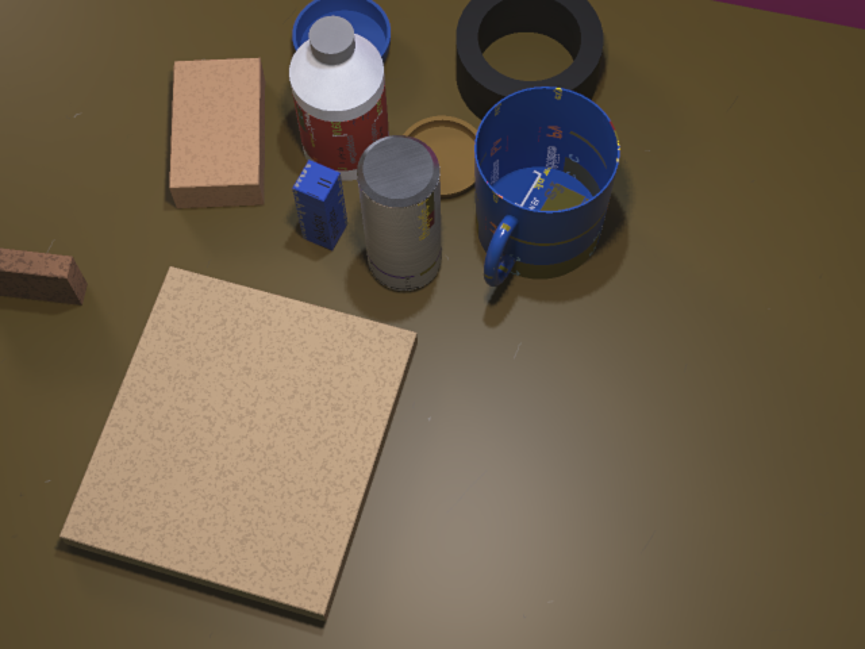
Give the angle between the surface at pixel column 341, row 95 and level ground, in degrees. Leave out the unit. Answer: 55
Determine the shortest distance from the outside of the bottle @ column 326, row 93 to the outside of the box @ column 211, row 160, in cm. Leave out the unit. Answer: 2.8
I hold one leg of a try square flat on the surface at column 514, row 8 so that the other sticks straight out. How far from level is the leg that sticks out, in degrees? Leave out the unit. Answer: 0
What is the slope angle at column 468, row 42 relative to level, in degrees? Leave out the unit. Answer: 0
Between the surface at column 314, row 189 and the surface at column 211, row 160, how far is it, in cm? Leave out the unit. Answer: 10.4
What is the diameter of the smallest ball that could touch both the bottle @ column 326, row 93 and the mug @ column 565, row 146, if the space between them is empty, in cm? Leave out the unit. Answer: 7.7
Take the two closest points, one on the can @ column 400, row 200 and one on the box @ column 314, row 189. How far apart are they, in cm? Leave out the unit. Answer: 2.4
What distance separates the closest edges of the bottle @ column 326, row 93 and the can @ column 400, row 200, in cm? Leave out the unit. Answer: 4.9
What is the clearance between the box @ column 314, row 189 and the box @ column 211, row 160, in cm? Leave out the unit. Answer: 3.9
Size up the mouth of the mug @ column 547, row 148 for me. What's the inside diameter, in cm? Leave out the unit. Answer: 9.4
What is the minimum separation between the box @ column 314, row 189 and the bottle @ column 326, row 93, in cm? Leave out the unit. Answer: 2.9
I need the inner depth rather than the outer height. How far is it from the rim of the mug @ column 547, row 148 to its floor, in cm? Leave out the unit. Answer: 10.3
